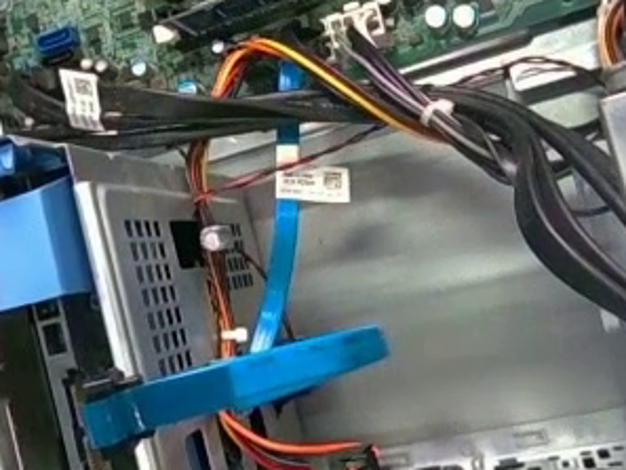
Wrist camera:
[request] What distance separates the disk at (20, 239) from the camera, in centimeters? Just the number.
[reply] 19.5
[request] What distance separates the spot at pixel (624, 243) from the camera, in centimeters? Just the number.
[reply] 22.4
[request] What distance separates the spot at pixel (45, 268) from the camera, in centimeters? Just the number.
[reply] 19.4
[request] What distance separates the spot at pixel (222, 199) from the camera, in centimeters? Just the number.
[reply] 31.7
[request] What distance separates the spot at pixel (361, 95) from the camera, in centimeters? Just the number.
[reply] 26.5
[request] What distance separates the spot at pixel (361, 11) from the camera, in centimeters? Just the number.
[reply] 29.6
